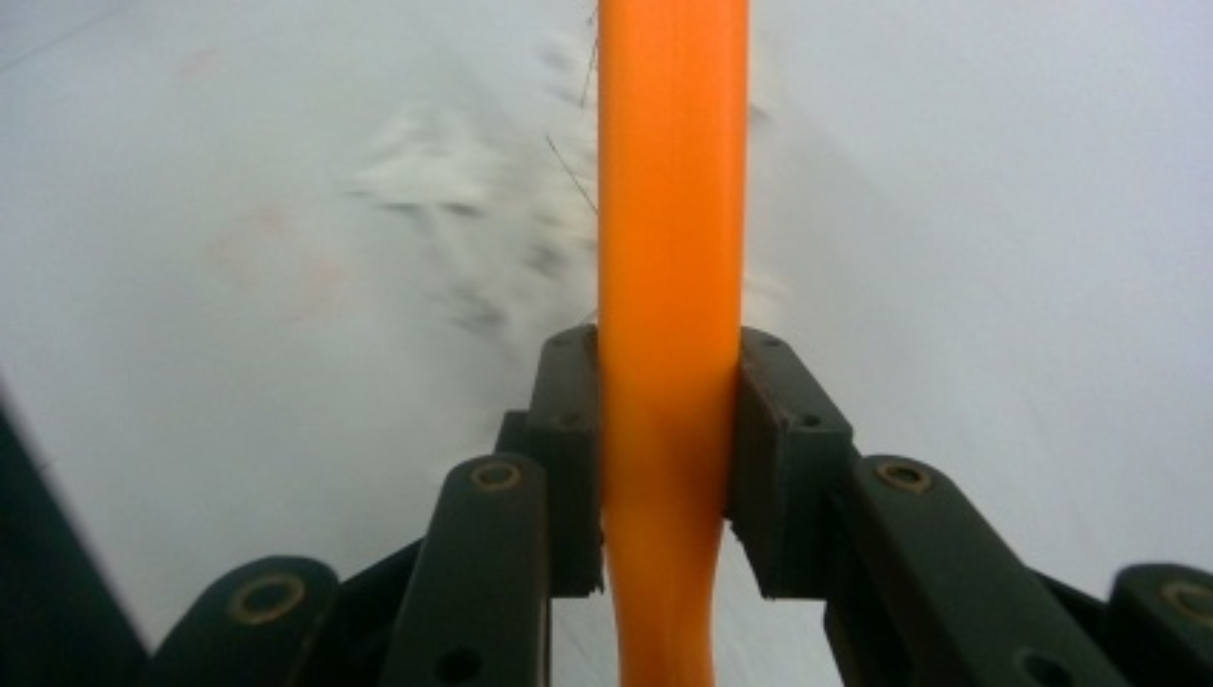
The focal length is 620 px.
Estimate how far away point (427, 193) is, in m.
0.235
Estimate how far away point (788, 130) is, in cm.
24.6
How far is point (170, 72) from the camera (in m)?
0.243
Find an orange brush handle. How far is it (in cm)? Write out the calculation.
Position in the image: (670, 64)
Edges: (602, 343), (736, 343)
Span in the image = 736 - 602 = 134 px
Physical span ≈ 2.0 cm
Depth = focal length * physical span / span in the image = 620 * 2.0 / 134 = 9.3 cm
